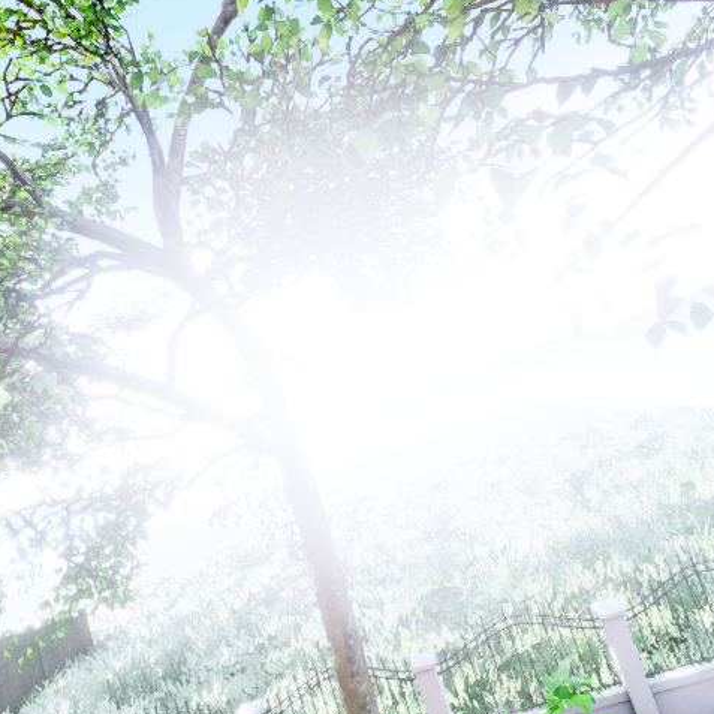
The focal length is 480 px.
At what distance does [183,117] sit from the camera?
4.15 meters

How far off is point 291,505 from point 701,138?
7.58 m

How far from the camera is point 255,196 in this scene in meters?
4.97

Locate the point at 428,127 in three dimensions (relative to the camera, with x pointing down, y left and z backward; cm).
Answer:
(-203, -64, -417)

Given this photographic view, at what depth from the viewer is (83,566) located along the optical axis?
7.73 m

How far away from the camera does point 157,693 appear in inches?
618

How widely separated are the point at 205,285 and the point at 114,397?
3.16 m

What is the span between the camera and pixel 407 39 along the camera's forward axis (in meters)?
3.86

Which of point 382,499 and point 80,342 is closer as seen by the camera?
point 80,342

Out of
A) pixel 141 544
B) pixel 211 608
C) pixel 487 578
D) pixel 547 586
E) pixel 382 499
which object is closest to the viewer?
pixel 547 586

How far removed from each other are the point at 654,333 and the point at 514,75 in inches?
96.7

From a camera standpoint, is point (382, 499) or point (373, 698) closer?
point (373, 698)

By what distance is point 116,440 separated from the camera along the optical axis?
7219mm

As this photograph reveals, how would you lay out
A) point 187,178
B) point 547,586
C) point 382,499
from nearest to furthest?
1. point 187,178
2. point 547,586
3. point 382,499

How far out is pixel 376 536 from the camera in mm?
24975

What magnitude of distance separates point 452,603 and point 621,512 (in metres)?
6.87

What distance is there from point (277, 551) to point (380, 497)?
9049 mm

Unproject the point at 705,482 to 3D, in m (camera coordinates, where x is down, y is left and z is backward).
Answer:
(4.95, -13.81, -18.36)

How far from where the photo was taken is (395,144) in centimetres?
400

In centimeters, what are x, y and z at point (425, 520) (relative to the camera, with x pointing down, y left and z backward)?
(883, -381, -2599)

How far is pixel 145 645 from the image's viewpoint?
20.1 metres

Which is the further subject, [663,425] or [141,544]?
[141,544]

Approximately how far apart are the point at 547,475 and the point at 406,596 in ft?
46.4
